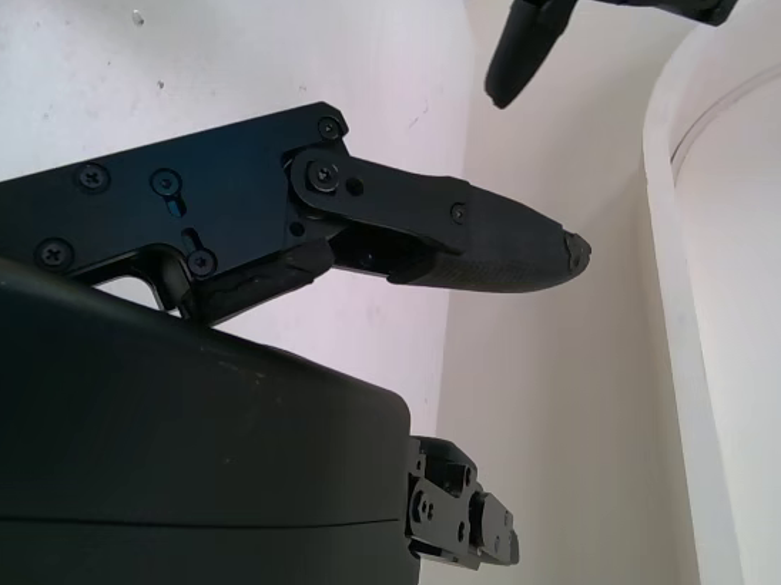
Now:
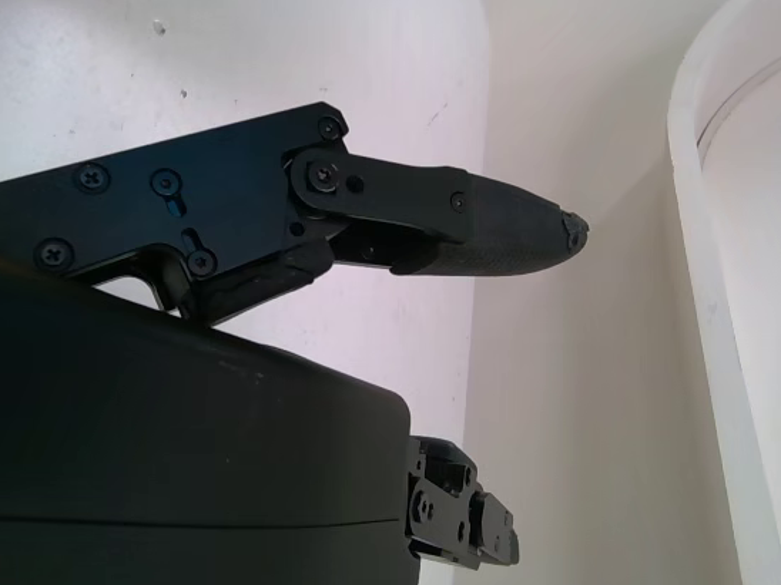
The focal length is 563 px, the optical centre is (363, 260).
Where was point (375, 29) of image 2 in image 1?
[357, 32]
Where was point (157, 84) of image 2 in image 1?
[134, 74]
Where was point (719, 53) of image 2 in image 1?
[694, 71]
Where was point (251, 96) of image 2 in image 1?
[229, 91]
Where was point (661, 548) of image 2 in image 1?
[625, 552]
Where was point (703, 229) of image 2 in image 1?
[673, 241]
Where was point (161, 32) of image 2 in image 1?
[140, 22]
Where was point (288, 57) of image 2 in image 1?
[268, 55]
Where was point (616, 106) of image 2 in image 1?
[594, 119]
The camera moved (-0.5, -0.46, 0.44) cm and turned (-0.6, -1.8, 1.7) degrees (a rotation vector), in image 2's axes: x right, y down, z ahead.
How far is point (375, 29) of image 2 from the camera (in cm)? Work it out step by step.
Same point in image 1: (357, 32)
Lens distortion: small
Corrected for the turn = (357, 32) rotated by (0.6, 1.8, -1.7) degrees = (368, 25)
Disparity in x = 368 - 375 = -7 px, too small to triangulate
Depth by eye ≈ 43.2 cm
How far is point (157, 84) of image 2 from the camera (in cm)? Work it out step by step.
Same point in image 1: (134, 74)
Lens distortion: small
Corrected for the turn = (134, 74) rotated by (0.6, 1.8, -1.7) degrees = (148, 76)
Disparity in x = 148 - 157 = -9 px, too small to triangulate
Depth by eye ≈ 21.9 cm
